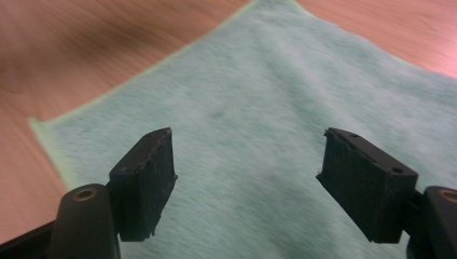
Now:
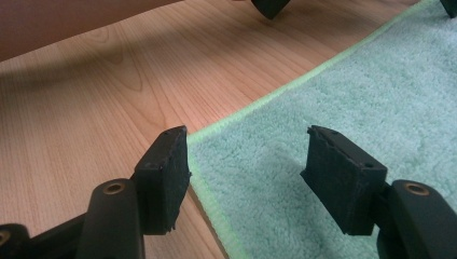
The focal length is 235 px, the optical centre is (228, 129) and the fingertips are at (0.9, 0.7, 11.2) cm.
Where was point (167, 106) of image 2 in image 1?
[43, 102]
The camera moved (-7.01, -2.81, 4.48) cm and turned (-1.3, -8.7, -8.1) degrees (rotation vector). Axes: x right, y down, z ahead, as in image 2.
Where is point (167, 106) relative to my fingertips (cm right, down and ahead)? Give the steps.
Match in image 1: (43, 102)
Lens distortion: small
Without the rotation = (43, 102) rotated by (1.3, 8.7, 8.1) degrees = (100, 78)
Shift in x = 100 - 167 = -67 px
Pixels from centre = 100 - 228 = -128 px
Depth = (focal length * move right - pixels from centre * move ahead) / shift = (235 * (-7.01) - (-128) * 4.48) / (-67) = (-1647.35 - (-573.44)) / (-67) = -1073.91 / (-67) = 16.0 cm
Right of the camera = (x - centre x) * depth / focal length = (167 - 228) * 16.0 / 235 = -4.2 cm
Down from the camera = (y - centre y) * depth / focal length = (106 - 129) * 16.0 / 235 = -1.6 cm
From the fingertips = (right, down, depth) - fingertips = (-4.2, -1.6, 16.0) - (0.9, 0.7, 11.2) = (-5.1, -2.3, 4.8) cm
Between the fingers? no
